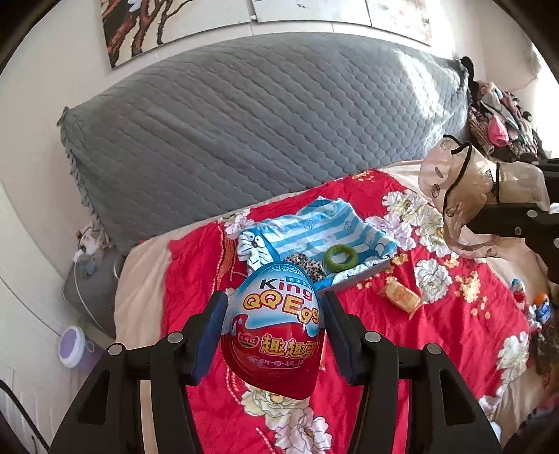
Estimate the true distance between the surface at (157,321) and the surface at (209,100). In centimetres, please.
64.7 centimetres or so.

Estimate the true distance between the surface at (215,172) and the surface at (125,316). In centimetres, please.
52.9 centimetres or so.

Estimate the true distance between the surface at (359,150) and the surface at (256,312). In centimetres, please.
85.3 centimetres or so.

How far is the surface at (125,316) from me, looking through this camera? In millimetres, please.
I'd say 467 millimetres.

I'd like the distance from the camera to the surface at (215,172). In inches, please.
Roughly 26.4 inches from the viewpoint.

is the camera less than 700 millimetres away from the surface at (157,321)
Yes

